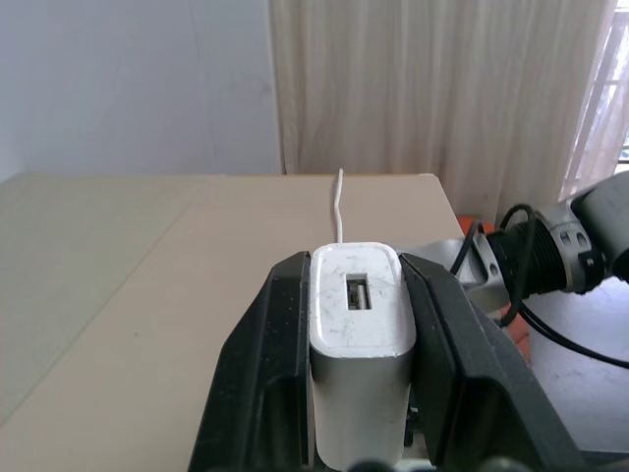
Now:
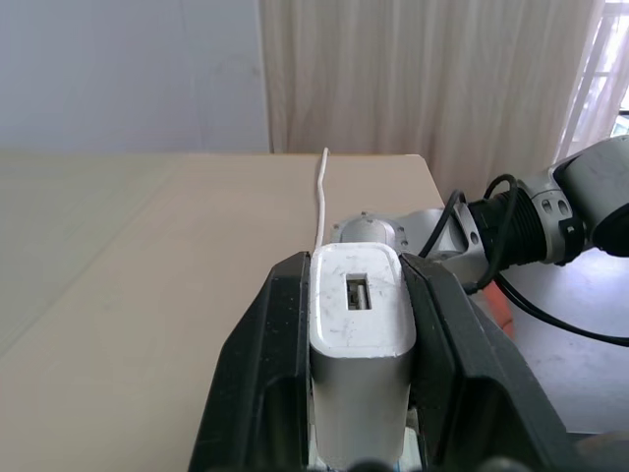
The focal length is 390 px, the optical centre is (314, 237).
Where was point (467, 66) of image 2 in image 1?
[476, 79]
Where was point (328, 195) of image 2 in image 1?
[345, 219]
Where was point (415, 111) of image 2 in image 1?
[425, 125]
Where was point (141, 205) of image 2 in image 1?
[161, 232]
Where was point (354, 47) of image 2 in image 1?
[363, 64]
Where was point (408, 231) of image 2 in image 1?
hidden
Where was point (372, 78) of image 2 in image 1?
[382, 93]
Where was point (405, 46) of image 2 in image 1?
[414, 62]
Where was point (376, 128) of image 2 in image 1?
[387, 142]
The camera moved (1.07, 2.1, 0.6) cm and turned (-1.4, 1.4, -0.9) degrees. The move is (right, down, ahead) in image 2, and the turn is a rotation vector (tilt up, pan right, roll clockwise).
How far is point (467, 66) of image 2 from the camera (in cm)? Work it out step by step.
In image 1: (476, 79)
Lens distortion: small
Without the rotation = (476, 79) rotated by (1.4, -1.4, 0.9) degrees = (469, 72)
Shift in y = 72 − 66 = 6 px, too small to triangulate
Depth ≈ 128.9 cm
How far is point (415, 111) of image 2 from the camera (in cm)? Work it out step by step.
In image 1: (425, 125)
Lens distortion: small
Without the rotation = (425, 125) rotated by (1.4, -1.4, 0.9) degrees = (417, 117)
Shift in y = 117 − 111 = 6 px, too small to triangulate
Depth ≈ 138.4 cm
